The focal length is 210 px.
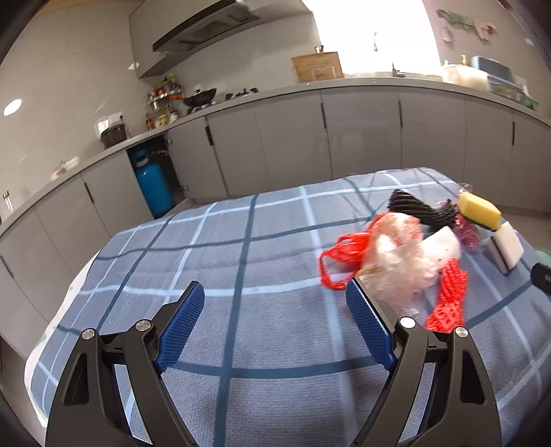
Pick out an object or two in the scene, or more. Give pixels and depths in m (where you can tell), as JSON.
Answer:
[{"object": "blue checked cloth", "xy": [241, 275], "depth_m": 0.271}, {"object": "yellow sponge", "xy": [479, 210]}, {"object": "crumpled clear plastic bag", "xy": [396, 258]}, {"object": "blue gas cylinder", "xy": [153, 186], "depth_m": 1.558}, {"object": "white foam block", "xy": [506, 248]}]

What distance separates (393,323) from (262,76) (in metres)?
1.931

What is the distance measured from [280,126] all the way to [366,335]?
1.267m

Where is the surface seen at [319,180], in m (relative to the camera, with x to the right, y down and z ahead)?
(0.285, -0.279, 1.284)

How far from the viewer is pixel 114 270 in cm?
33.2

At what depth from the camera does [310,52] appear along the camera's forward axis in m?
1.236

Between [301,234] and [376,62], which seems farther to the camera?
[376,62]

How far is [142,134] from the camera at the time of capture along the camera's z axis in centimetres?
127.9

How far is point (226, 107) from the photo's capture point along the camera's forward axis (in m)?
1.218

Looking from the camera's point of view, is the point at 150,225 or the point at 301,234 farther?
the point at 150,225

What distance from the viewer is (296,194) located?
1.410ft

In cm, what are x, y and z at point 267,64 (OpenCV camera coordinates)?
(-4.9, -135.2, 140.9)

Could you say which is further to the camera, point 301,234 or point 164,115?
point 164,115

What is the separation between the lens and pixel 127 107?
1490mm

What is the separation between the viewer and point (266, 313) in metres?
0.214

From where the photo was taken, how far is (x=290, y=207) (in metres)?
0.387

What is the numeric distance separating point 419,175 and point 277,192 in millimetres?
345

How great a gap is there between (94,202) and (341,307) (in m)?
1.464
